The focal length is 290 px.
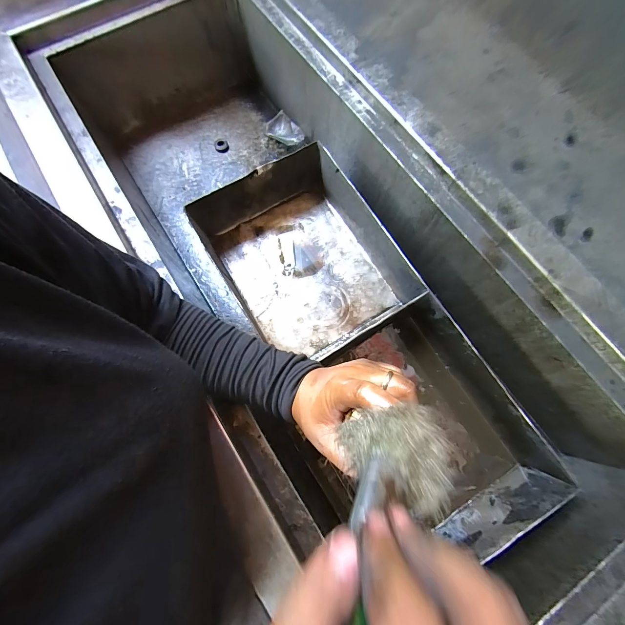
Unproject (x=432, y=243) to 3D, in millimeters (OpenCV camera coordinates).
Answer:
(202, -115, 492)

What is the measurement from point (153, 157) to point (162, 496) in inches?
29.30

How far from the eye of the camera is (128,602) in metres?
0.14

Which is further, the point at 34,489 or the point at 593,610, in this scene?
the point at 593,610

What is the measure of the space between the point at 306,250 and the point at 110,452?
0.51 meters

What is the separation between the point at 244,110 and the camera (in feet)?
2.39

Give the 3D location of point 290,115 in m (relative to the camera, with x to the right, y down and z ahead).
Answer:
(-0.053, -0.469, 0.696)

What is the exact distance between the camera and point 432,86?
459 millimetres

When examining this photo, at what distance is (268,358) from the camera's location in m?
0.29

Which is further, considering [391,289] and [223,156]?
[223,156]

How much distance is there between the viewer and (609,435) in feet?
1.31

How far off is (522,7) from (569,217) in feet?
1.08

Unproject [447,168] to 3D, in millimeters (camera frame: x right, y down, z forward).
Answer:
(196, -208, 422)

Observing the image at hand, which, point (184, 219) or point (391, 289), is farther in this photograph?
point (184, 219)

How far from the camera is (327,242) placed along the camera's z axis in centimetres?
61.4

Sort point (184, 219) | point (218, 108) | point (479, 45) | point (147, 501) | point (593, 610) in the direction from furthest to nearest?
point (218, 108) > point (184, 219) > point (479, 45) > point (593, 610) > point (147, 501)

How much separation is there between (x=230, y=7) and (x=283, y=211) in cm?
44.6

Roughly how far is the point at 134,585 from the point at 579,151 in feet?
2.14

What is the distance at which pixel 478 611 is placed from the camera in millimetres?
81

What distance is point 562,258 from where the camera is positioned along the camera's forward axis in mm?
382

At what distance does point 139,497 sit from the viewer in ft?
0.53

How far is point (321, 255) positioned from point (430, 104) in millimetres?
303

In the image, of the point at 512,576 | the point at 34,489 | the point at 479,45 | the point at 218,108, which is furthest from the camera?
the point at 218,108
